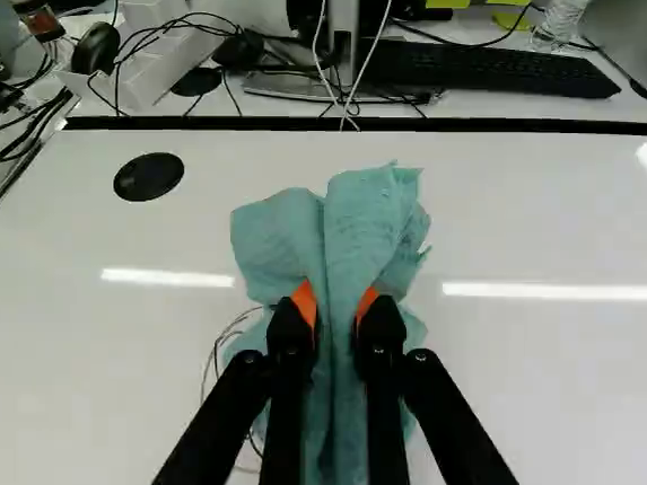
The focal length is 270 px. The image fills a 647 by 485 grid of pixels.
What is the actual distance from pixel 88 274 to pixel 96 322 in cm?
5.8

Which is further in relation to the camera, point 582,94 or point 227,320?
point 582,94

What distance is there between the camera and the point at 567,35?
18.18 inches

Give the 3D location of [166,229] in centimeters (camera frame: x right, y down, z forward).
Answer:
(-18.2, -1.5, 32.0)

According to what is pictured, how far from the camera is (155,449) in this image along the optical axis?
0.21 metres

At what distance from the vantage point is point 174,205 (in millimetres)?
338

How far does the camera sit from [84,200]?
1.131ft

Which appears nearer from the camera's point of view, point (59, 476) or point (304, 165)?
point (59, 476)

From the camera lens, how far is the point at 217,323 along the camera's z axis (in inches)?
10.35

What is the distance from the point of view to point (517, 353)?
9.40 inches

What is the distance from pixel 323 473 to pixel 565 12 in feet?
2.43

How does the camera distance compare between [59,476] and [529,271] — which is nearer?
[59,476]

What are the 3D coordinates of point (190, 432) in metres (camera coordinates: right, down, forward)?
(-0.047, 0.067, 0.095)

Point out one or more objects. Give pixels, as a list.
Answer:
- green towel (387, 215)

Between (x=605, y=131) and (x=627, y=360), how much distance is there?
377mm

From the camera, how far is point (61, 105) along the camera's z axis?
1.689ft

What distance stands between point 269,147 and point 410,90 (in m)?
0.24

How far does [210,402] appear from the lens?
0.10 meters
